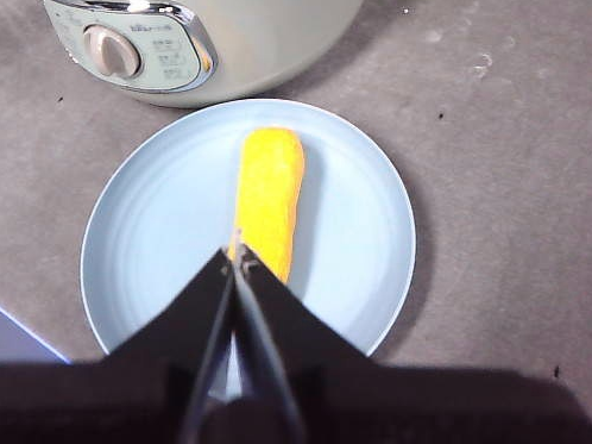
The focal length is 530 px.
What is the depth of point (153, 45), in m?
0.329
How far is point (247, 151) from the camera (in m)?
0.342
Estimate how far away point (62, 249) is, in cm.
37.2
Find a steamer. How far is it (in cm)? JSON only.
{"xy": [262, 5], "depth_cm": 32.2}
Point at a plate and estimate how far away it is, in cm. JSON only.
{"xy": [144, 231], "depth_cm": 35.8}
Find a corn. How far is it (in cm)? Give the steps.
Location: (270, 195)
Edges: (236, 198), (298, 207)
Size in the image = sqrt((298 - 236)^2 + (207 - 198)^2) = 63 px
True size: about 3.8 cm
Distance = focal length * true size / size in the image = 530 * 3.8 / 63 = 32.0 cm
